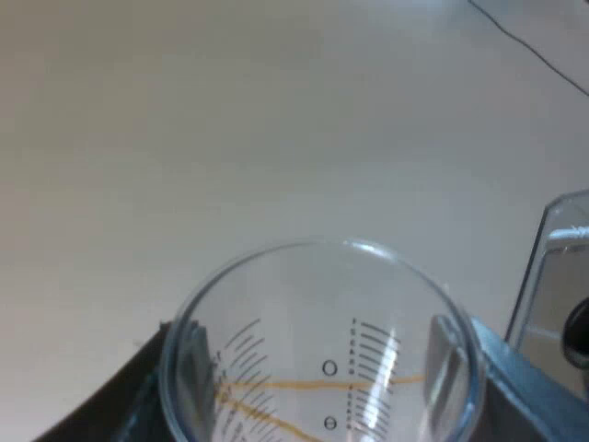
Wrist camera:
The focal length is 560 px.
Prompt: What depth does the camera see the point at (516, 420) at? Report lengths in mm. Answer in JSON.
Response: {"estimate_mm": 78}

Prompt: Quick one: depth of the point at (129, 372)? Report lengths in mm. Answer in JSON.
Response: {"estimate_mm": 92}

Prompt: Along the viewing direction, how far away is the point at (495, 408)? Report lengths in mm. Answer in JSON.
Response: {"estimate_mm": 85}

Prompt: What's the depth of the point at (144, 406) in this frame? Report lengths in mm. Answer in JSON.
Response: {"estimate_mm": 83}

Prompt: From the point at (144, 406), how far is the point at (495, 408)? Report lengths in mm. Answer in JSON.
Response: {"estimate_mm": 53}

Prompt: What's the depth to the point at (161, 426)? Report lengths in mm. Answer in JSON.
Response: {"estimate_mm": 88}

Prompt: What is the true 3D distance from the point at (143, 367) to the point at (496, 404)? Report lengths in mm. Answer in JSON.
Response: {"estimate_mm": 57}

